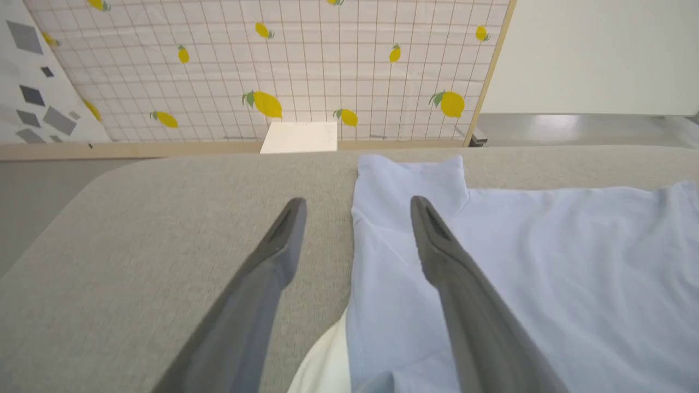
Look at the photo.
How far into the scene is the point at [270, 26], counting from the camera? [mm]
Around 687 mm.
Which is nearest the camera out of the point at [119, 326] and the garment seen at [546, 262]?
The point at [119, 326] sits closer.
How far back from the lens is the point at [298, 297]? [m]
About 0.221 m.
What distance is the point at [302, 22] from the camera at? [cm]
68.3 cm or so.
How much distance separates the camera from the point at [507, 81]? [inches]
It's roughly 38.8 in from the lens.
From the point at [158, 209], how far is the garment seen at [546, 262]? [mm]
They're about 416 mm apart.
